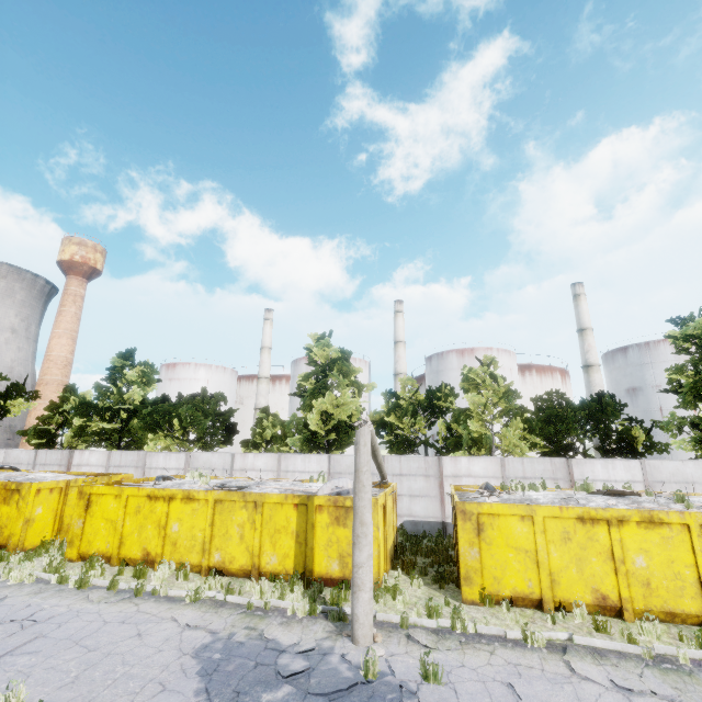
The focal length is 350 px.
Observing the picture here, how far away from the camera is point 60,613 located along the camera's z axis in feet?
29.3

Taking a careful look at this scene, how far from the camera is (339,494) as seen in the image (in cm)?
1213

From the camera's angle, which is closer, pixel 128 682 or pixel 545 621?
pixel 128 682

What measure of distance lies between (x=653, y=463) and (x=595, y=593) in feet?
31.5

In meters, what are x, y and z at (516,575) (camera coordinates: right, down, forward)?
(4.53, 6.16, 9.64)

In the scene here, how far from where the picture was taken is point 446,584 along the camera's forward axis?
11.1m

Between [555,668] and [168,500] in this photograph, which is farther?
[168,500]

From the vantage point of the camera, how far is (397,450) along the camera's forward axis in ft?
72.6

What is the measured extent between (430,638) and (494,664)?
1.39 metres

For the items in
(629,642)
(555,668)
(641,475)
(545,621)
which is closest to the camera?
(555,668)

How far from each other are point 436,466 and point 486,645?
387 inches

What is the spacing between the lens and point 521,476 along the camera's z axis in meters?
16.6

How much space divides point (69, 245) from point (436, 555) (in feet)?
274

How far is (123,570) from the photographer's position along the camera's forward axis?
1170cm

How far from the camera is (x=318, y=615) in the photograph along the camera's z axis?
8.98 metres

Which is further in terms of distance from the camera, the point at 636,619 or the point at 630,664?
the point at 636,619

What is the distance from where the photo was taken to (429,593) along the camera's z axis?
1038 cm

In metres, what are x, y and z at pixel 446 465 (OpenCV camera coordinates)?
(4.78, 5.70, 17.47)

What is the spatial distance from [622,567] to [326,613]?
25.5ft

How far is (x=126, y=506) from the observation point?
1291 centimetres

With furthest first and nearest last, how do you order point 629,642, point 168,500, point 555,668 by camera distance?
1. point 168,500
2. point 629,642
3. point 555,668

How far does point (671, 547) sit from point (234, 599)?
38.1ft

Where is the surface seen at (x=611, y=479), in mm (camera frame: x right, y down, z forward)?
(11678, 5777, 15734)
